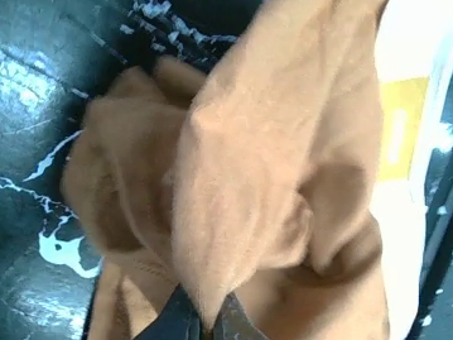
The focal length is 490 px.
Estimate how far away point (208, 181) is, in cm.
12.4
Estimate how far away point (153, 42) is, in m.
0.19
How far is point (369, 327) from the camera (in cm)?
22.7
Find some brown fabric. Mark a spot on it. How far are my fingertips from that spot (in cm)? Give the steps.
Where the fingertips would meet: at (211, 294), depth: about 14.9 cm
Brown fabric: at (220, 185), depth: about 12.9 cm
Ahead = object depth - fingertip depth = 12.9 - 14.9 = -2.0 cm
Right of the fingertips: about 0.3 cm
Down from the fingertips: about -3.1 cm
Distance = sqrt(ahead^2 + right^2 + down^2) = sqrt((-2.0)^2 + 0.3^2 + (-3.1)^2) = 3.7 cm
